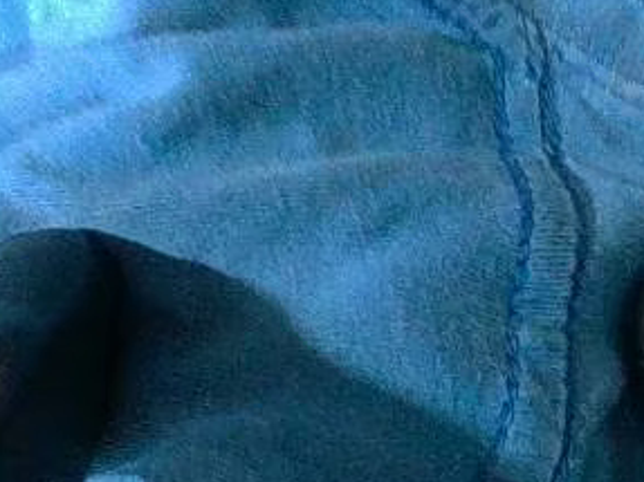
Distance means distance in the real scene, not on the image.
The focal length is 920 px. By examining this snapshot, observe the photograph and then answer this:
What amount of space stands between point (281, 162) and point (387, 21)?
0.91 inches

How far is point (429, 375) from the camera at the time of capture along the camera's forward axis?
0.309 ft

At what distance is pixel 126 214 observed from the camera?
0.337 feet

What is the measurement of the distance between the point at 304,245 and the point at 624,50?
49 mm

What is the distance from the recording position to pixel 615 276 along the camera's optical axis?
0.328 ft

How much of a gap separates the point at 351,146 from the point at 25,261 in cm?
3.8

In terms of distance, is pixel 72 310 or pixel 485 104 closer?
pixel 72 310

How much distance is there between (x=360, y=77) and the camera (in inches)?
4.18

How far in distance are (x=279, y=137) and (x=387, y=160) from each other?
0.041 feet

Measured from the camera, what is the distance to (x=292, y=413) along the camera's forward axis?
9.6 cm

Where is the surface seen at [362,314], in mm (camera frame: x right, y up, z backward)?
(4, -8, -96)

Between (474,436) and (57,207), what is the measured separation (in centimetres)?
5.2

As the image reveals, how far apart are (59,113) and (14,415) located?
48mm

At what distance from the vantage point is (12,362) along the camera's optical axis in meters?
0.073

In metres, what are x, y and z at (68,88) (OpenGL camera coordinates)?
(-0.030, 0.018, -0.109)

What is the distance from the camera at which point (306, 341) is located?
0.319ft

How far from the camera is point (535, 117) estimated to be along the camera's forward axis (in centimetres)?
10.9

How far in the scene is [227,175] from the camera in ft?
0.335

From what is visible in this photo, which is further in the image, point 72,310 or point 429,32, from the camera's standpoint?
point 429,32

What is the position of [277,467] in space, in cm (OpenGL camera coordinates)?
(-0.5, -2.3, -9.4)
